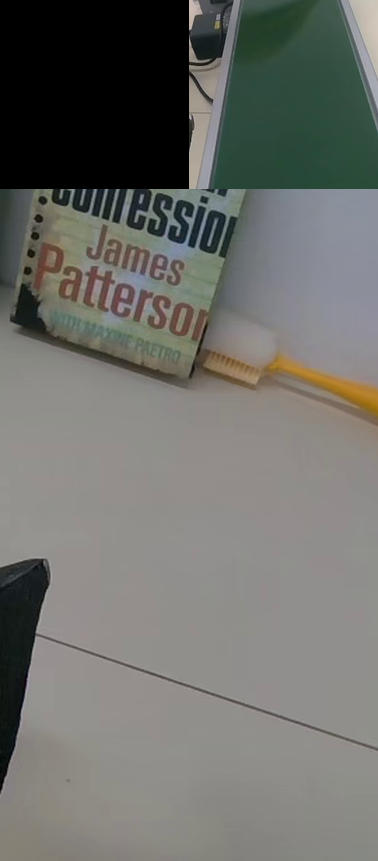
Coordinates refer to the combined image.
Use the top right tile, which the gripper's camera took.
What's the distance from my viewpoint to the spot at pixel x=374, y=127 (centimetres)? Round it. Spell it out.

Seventeen centimetres.

Report the depth value at the spot at pixel x=297, y=180. (in centimetres) Round it. Spell it out.

Fifteen centimetres.

What's the z-distance of the spot at pixel x=305, y=142 from the camera (centimetres)? Round it. Spell it out.

Sixteen centimetres.

What is the depth value of the spot at pixel x=334, y=72 (centimetres)? Round it. Spell it out.

Twenty centimetres.

depth check: the spot at pixel x=243, y=145 beyond the spot at pixel x=231, y=29?

No.

Measure the spot at pixel x=374, y=127 to the spot at pixel x=334, y=72, straight line. (in centimetres) Round it. Spell it out.

Five centimetres.

